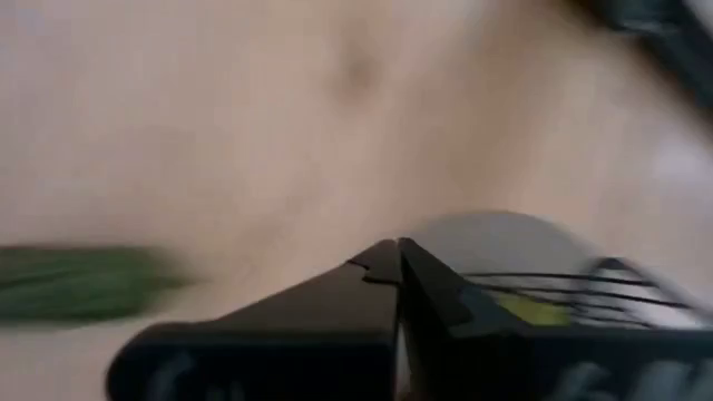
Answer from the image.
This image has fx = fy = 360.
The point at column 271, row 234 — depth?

about 0.214 m

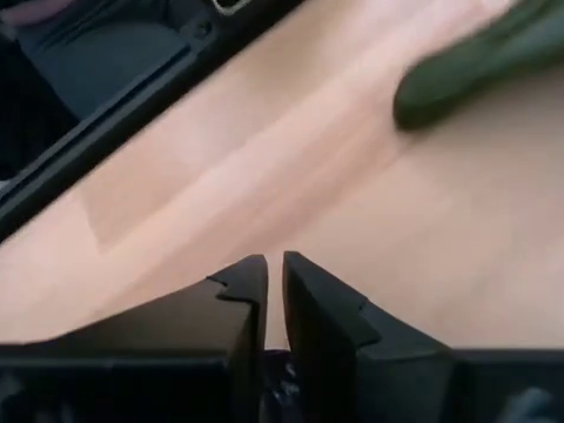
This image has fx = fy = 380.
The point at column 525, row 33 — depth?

about 0.108 m

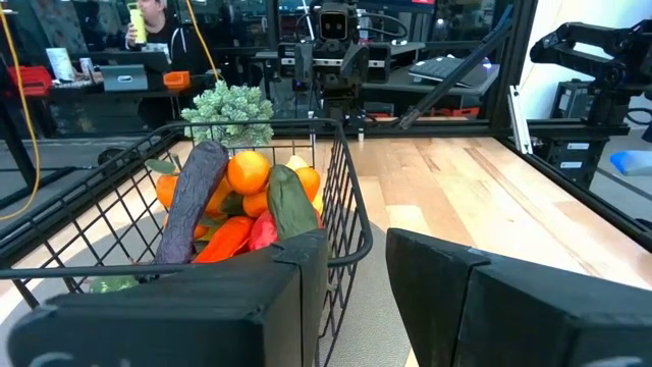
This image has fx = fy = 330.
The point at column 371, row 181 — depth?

about 0.545 m

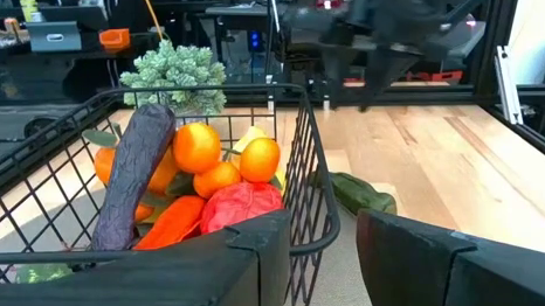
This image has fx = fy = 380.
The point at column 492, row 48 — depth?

about 0.658 m

